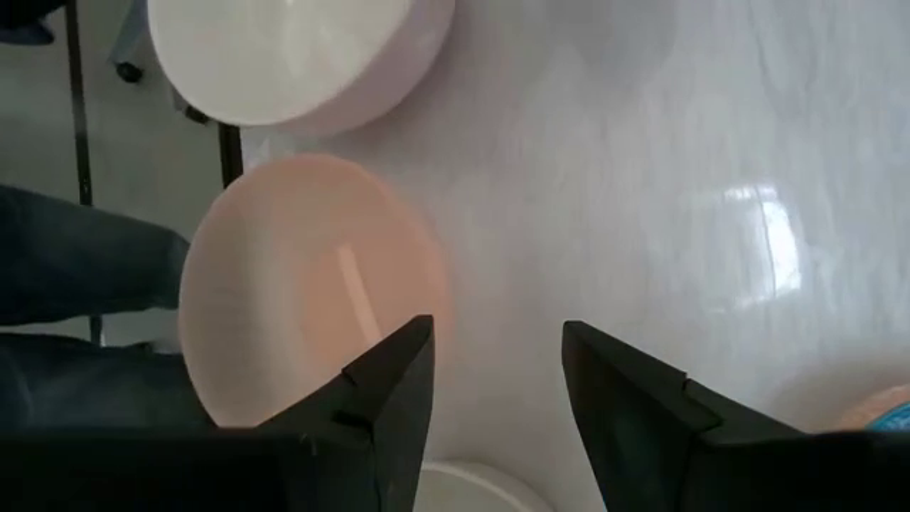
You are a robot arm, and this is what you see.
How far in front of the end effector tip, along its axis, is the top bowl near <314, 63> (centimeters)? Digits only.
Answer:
27.7
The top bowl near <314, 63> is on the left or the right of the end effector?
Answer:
left
